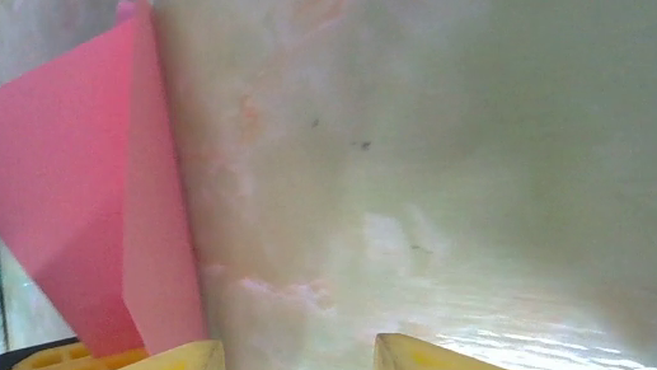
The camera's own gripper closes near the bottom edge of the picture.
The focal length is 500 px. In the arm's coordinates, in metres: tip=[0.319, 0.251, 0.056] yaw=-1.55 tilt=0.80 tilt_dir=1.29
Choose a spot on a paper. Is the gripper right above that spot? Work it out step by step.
Paper: at (80, 127)
Spot straight below the gripper: (420, 283)
Error right in the image ≈ -0.125 m
Error up in the image ≈ 0.033 m
Image right, in the arm's axes = (cos(yaw), sin(yaw)) = (cos(-1.55), sin(-1.55)) = (0.021, -1.000)
Image up, in the arm's axes = (-sin(yaw), cos(yaw)) = (1.000, 0.021)
Move = error right × image right + error up × image up = -0.125 × (0.021, -1.000) + 0.033 × (1.000, 0.021) = (0.030, 0.126) m
New position = tip + move = (0.319, 0.251) + (0.030, 0.126) = (0.349, 0.377) m
Length of the move = √(0.030² + 0.126²) = 0.130 m
Lined up (within 0.02 m)? 0.130 ≥ 0.02, so no
